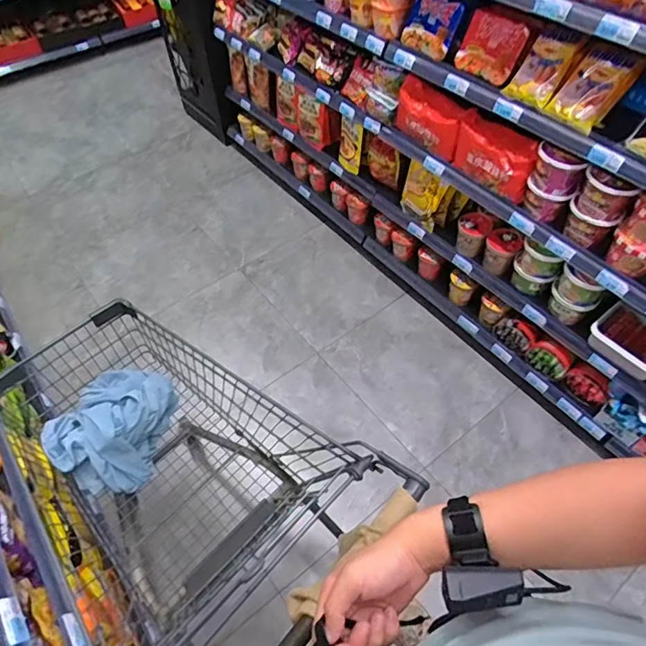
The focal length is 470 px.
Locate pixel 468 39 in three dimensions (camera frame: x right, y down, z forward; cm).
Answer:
(42.6, -83.3, 137.9)

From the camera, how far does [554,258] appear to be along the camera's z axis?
1.441m

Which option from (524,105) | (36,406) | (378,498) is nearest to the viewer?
(524,105)

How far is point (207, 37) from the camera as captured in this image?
2.458 metres

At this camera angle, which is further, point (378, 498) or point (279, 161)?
point (279, 161)

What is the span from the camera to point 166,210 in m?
2.550

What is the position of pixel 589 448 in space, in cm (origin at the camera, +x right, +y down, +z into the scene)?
(92.0, 43.4, 162.2)

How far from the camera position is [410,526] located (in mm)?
458

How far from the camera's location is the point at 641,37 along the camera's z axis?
37.68 inches

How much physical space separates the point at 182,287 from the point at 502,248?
1.388 m

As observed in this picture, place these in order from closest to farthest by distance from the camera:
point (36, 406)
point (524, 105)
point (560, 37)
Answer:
point (560, 37), point (524, 105), point (36, 406)

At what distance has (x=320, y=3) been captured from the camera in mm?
1711

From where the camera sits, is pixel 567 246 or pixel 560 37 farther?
pixel 567 246

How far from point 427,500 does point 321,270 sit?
111.0 centimetres

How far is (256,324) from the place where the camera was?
6.520ft

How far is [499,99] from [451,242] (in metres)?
0.610

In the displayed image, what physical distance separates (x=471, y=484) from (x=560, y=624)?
1.156 meters

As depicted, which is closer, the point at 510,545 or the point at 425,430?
the point at 510,545

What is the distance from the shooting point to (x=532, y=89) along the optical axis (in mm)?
1244

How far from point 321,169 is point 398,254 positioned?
61.5 centimetres

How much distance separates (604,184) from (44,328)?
7.014ft

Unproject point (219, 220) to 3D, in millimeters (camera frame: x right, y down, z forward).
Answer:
(-540, -533, 2452)

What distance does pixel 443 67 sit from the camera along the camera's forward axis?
1.401 m
